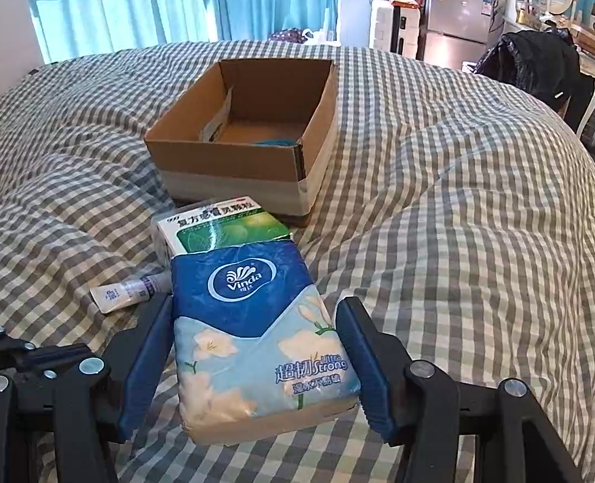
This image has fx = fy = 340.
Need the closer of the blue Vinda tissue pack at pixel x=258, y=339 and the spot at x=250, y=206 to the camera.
The blue Vinda tissue pack at pixel x=258, y=339, it seems.
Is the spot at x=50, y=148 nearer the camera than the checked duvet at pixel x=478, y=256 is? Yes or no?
No.
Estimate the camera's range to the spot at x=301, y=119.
It's about 20 in away.
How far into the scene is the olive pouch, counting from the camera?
I can't answer that: there isn't an olive pouch in the photo.
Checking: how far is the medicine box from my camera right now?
Roughly 10 in.
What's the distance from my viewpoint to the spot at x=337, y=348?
Around 4 in.
